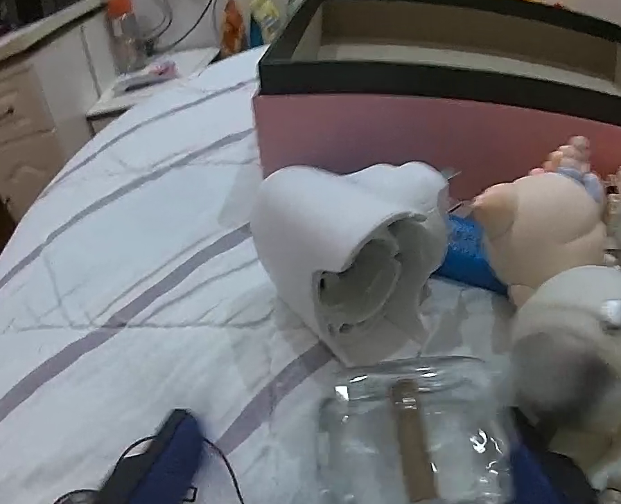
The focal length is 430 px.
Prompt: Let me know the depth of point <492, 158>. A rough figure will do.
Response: Approximately 158 mm

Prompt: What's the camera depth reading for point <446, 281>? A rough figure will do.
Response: Approximately 139 mm

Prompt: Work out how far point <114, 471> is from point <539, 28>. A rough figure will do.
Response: Approximately 410 mm

